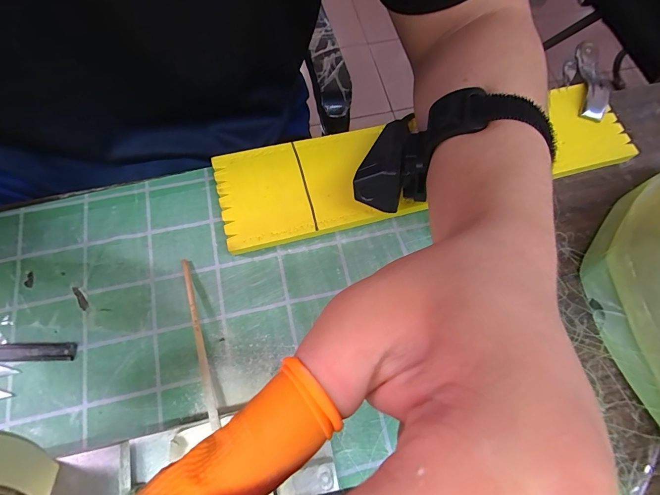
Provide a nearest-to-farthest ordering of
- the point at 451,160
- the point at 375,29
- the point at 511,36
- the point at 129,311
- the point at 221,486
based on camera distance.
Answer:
the point at 221,486, the point at 451,160, the point at 511,36, the point at 129,311, the point at 375,29

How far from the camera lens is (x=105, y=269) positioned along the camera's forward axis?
0.25 m

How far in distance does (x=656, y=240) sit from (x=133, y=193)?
14.64 inches

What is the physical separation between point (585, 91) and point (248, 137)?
0.32 meters

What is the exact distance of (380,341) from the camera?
0.09 metres

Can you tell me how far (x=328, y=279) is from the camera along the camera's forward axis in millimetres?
258

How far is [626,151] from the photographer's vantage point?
29.1 centimetres

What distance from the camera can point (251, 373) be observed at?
23.5 cm

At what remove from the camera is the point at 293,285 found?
10.00 inches

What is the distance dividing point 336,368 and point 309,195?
7.68 inches

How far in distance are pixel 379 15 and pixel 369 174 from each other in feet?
1.20

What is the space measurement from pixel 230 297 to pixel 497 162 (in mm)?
195

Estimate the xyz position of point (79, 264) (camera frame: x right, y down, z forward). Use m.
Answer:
(-0.189, 0.013, 0.255)

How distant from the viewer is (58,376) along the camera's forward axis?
0.23 m

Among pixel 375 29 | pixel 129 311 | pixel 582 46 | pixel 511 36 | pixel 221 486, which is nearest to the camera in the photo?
pixel 221 486

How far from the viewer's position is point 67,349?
23.4cm

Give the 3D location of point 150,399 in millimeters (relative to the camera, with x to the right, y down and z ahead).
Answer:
(-121, 103, 228)

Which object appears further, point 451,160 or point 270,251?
point 270,251

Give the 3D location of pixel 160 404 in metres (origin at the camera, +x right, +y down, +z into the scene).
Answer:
(-0.114, 0.105, 0.227)

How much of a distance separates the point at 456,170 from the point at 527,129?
0.133 feet

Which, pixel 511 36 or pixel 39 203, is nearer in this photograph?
pixel 511 36

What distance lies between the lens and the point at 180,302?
251 mm

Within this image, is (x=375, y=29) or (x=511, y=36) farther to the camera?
(x=375, y=29)
